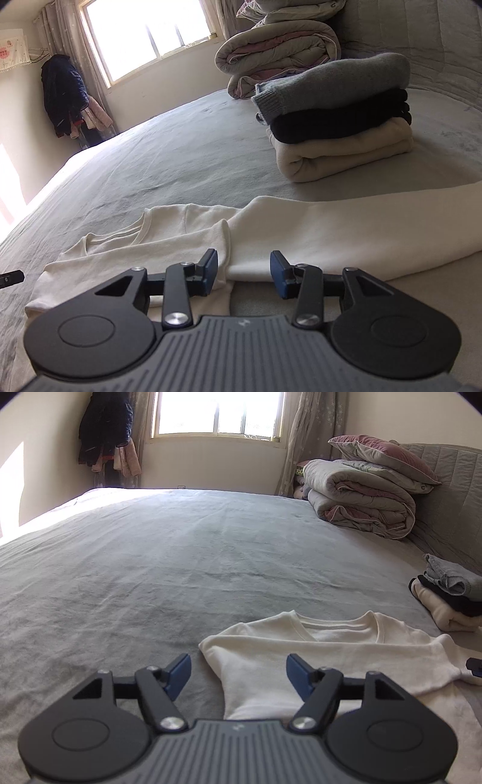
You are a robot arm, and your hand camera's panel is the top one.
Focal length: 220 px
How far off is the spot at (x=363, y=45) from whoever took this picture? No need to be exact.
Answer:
61 cm.
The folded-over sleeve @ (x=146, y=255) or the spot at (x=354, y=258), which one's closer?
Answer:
The spot at (x=354, y=258).
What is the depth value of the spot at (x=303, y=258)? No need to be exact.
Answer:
18 cm.
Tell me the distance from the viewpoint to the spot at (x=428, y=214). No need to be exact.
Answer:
16 cm.
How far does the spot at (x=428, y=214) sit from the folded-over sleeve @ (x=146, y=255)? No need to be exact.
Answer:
31 cm.
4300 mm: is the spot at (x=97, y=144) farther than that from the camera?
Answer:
No.
